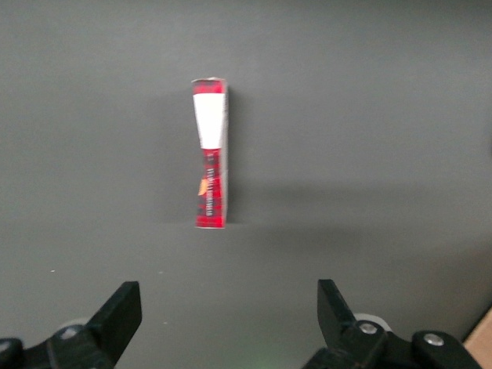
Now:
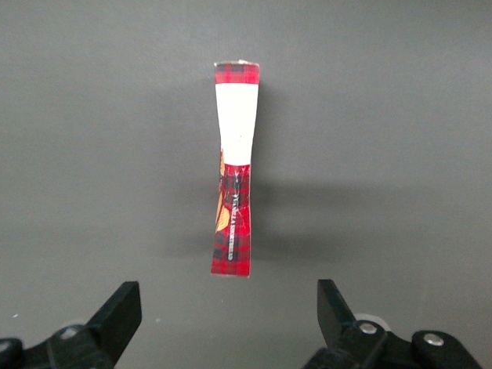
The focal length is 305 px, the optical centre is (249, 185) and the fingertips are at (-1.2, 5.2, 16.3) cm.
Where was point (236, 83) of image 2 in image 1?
[209, 93]
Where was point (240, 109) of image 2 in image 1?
[211, 111]
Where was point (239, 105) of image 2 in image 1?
[211, 108]
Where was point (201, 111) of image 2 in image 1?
[189, 112]
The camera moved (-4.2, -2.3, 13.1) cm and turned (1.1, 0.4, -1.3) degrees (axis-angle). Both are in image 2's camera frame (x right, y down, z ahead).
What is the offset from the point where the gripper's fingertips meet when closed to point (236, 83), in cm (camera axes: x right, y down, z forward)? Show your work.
Match in image 1: (209, 93)
Lens distortion: small
With the camera's turn undone = (209, 93) rotated by (-1.1, -0.4, 1.3) degrees = (209, 98)
Disparity in x = 209 - 236 = -27 px
Pixels from centre = 209 - 249 = -40 px
Depth = (focal length × move right - pixels from centre × move ahead) / disparity = (305 × (-4.2) - (-40) × 13.1) / (-27) = (-1281 - (-524)) / (-27) = -757 / (-27) = 28.0 cm
Right of the camera ≈ -1.1 cm
Down from the camera ≈ -9.5 cm
Offset = (right, down, depth) - fingertips = (-1.1, -9.5, 28.0) - (-1.2, 5.2, 16.3) = (0.1, -14.7, 11.7) cm
Between the fingers? no
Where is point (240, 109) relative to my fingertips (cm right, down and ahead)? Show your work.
Match in image 1: (211, 111)
Lens distortion: small
With the camera's turn undone = (211, 111) rotated by (-1.1, -0.4, 1.3) degrees = (211, 116)
Disparity in x = 211 - 240 = -29 px
Pixels from centre = 211 - 249 = -38 px
Depth = (focal length × move right - pixels from centre × move ahead) / disparity = (305 × (-4.2) - (-38) × 13.1) / (-29) = (-1281 - (-497.8)) / (-29) = -783.2 / (-29) = 27.0 cm
Right of the camera = (x - centre x) × depth / focal length = (240 - 249) × 27.0 / 305 = -0.8 cm
Down from the camera = (y - centre y) × depth / focal length = (109 - 185) × 27.0 / 305 = -6.7 cm
Offset = (right, down, depth) - fingertips = (-0.8, -6.7, 27.0) - (-1.2, 5.2, 16.3) = (0.4, -11.9, 10.7) cm
Between the fingers? no
